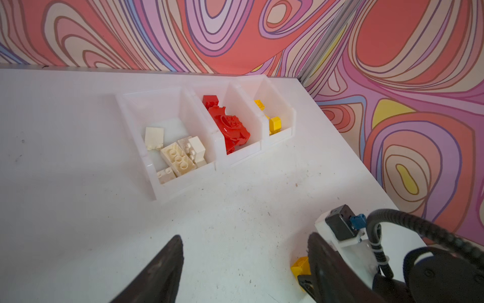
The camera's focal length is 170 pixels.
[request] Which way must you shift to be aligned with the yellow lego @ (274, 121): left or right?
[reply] right
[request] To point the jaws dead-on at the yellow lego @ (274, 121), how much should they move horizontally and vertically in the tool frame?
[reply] right: 9.2 centimetres; down: 5.8 centimetres
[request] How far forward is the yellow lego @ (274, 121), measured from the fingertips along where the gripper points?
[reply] ~38.4 centimetres
